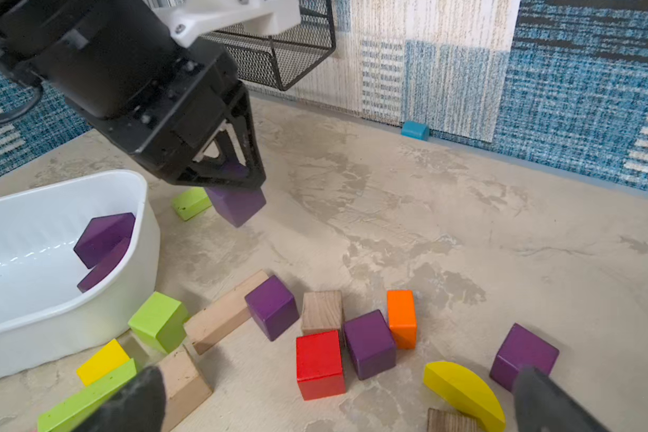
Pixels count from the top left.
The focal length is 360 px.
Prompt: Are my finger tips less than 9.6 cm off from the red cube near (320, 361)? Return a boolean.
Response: false

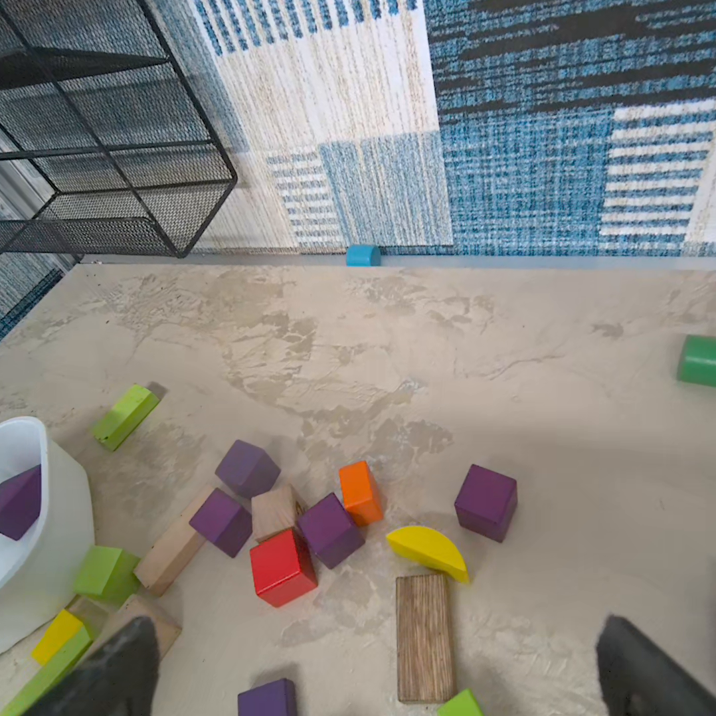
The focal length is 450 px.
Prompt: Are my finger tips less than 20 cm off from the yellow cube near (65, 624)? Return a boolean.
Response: false

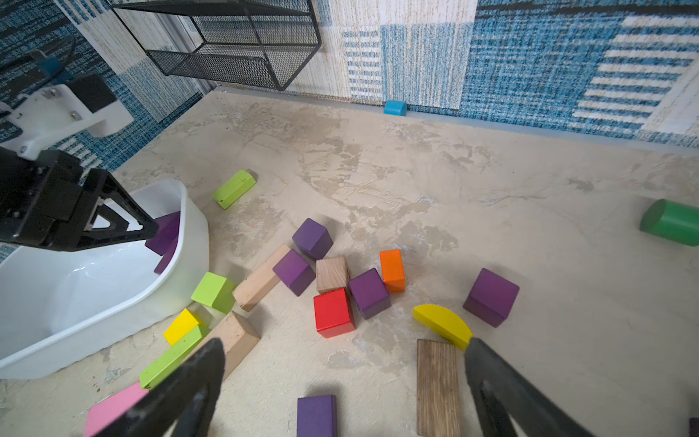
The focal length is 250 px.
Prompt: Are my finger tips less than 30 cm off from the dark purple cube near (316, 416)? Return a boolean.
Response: true

